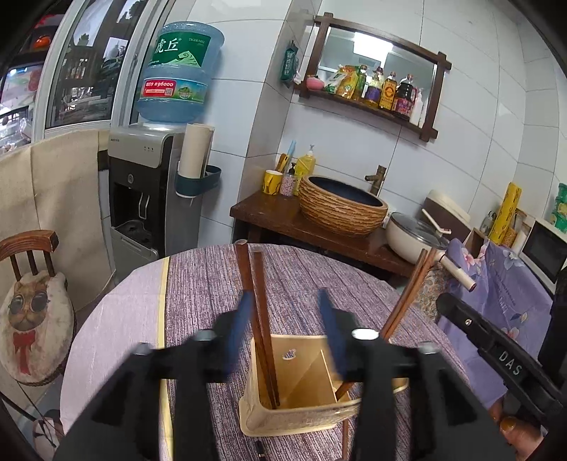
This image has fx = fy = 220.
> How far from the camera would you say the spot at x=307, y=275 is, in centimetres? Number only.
52.3
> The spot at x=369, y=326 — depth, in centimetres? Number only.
41.2
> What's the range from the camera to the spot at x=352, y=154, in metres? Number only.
1.020
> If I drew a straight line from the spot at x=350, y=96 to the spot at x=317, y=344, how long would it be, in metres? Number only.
1.034
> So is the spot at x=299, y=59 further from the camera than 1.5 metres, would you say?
No.
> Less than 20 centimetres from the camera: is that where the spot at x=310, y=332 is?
No.
